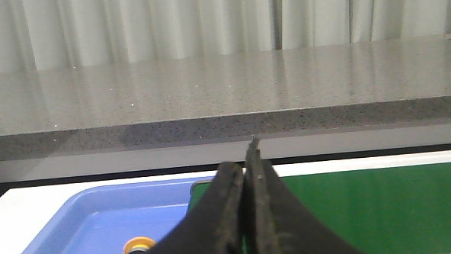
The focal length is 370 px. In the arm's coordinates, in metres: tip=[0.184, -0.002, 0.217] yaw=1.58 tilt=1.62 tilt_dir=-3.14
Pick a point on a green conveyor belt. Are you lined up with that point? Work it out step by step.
Green conveyor belt: pixel (381, 211)
Where the gripper would land if lowered vertically: below the picture
Gap right in the picture: about 0.127 m
Gap up in the picture: about 0.211 m
Picture right, in the arm's axes = (cos(yaw), sin(yaw)) = (cos(1.58), sin(1.58)) = (-0.009, 1.000)
Picture up, in the arm's axes = (-sin(yaw), cos(yaw)) = (-1.000, -0.009)
Move = gap right * picture right + gap up * picture up = 0.127 * (-0.009, 1.000) + 0.211 * (-1.000, -0.009) = (-0.212, 0.125) m
New position = tip + move = (0.184, -0.002) + (-0.212, 0.125) = (-0.028, 0.123) m
Length of the move = sqrt((-0.212)^2 + 0.125^2) = 0.246 m
Lined up (within 0.02 m)? 0.246 >= 0.02, so no
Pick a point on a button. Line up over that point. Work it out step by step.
Button: pixel (139, 244)
Where the gripper would land if lowered vertically: below the picture
Gap right in the picture: about -0.122 m
Gap up in the picture: about 0.245 m
Picture right, in the arm's axes = (cos(yaw), sin(yaw)) = (cos(1.58), sin(1.58)) = (-0.009, 1.000)
Picture up, in the arm's axes = (-sin(yaw), cos(yaw)) = (-1.000, -0.009)
Move = gap right * picture right + gap up * picture up = -0.122 * (-0.009, 1.000) + 0.245 * (-1.000, -0.009) = (-0.244, -0.124) m
New position = tip + move = (0.184, -0.002) + (-0.244, -0.124) = (-0.060, -0.126) m
Length of the move = sqrt((-0.244)^2 + (-0.124)^2) = 0.274 m
Lined up before the move (within 0.02 m)? 0.274 >= 0.02, so no
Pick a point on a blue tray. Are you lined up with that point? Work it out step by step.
Blue tray: pixel (72, 239)
Where the gripper would land if lowered vertically: below the picture
Gap right in the picture: about -0.224 m
Gap up in the picture: about 0.305 m
Picture right, in the arm's axes = (cos(yaw), sin(yaw)) = (cos(1.58), sin(1.58)) = (-0.009, 1.000)
Picture up, in the arm's axes = (-sin(yaw), cos(yaw)) = (-1.000, -0.009)
Move = gap right * picture right + gap up * picture up = -0.224 * (-0.009, 1.000) + 0.305 * (-1.000, -0.009) = (-0.303, -0.227) m
New position = tip + move = (0.184, -0.002) + (-0.303, -0.227) = (-0.119, -0.229) m
Length of the move = sqrt((-0.303)^2 + (-0.227)^2) = 0.379 m
Lined up (within 0.02 m)? 0.379 >= 0.02, so no
